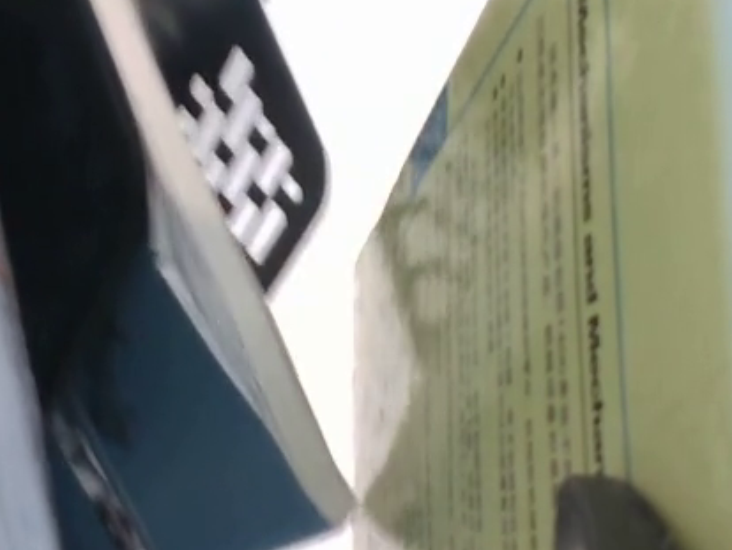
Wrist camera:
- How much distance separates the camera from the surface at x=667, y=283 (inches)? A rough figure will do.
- It's roughly 4 inches from the lens.
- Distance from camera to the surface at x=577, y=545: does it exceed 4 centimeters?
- Yes
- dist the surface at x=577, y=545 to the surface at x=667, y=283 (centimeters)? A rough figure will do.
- Best guess: 3 centimeters.
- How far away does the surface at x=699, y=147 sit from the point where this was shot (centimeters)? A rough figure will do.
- It's about 10 centimeters away.
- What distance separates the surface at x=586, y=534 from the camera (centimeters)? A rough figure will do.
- 10 centimeters from the camera.
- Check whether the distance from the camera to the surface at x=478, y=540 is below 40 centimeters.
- Yes
